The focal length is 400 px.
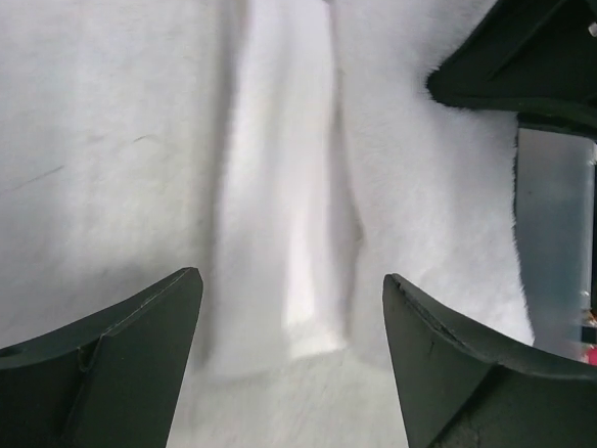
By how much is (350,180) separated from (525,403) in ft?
0.679

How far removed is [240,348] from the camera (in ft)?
0.642

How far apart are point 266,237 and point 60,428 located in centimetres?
14.5

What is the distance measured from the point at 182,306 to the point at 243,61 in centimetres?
12.6

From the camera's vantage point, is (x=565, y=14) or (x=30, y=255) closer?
(x=30, y=255)

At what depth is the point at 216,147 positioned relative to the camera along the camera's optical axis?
0.187 metres

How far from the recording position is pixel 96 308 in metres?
0.150

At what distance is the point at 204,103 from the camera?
183 millimetres

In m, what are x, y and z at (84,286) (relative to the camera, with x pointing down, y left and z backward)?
(0.023, 0.079, -0.147)

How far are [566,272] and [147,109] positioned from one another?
27.28 inches

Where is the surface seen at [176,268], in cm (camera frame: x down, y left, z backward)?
(1.9, 5.2, -17.3)

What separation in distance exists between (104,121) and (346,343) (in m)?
0.182

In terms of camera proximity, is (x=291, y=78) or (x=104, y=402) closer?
(x=104, y=402)

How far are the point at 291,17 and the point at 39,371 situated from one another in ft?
0.697

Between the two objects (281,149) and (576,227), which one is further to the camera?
(576,227)

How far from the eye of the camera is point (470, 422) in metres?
0.070

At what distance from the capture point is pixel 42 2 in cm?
14.0

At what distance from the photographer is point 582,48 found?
0.157 metres

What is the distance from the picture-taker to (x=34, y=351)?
2.92 inches

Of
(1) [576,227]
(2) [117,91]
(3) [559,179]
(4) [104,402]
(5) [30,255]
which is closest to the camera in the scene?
(4) [104,402]

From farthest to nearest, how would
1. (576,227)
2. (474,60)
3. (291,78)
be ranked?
(576,227), (291,78), (474,60)

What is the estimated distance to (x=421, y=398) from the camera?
100 mm

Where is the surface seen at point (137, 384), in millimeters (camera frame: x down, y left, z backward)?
(39, 39, -96)
